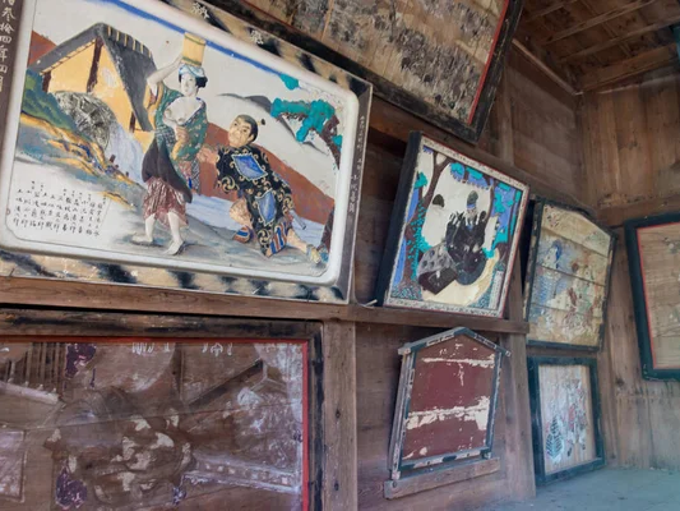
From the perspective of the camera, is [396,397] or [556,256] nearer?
[396,397]

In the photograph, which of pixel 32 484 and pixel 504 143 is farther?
pixel 504 143

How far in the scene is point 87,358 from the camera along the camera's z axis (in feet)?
5.08

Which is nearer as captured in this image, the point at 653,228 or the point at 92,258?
the point at 92,258

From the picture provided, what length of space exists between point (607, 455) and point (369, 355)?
252 centimetres

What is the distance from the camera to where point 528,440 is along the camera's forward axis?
303 cm

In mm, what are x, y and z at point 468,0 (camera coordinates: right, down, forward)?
(617, -1217, 2630)

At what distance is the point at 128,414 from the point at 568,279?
2915 millimetres

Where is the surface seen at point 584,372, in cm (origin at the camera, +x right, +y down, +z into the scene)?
(170, 81, 379)

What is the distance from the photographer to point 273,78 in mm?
1897

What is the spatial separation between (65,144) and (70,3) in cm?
36

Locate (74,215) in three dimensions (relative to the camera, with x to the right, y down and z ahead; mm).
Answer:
(-682, -103, 1447)

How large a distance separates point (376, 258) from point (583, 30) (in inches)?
98.8

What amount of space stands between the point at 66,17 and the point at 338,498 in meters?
1.77

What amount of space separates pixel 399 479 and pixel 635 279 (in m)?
2.56

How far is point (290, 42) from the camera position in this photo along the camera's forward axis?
207 cm

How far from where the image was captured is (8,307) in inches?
57.0

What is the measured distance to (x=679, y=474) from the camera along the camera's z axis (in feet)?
11.6

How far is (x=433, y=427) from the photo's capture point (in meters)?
2.49

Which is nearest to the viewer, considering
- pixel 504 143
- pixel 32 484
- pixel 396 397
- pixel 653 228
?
pixel 32 484

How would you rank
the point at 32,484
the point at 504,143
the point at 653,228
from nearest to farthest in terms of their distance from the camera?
the point at 32,484, the point at 504,143, the point at 653,228

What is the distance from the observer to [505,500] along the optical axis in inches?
113

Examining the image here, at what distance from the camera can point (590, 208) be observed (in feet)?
13.5
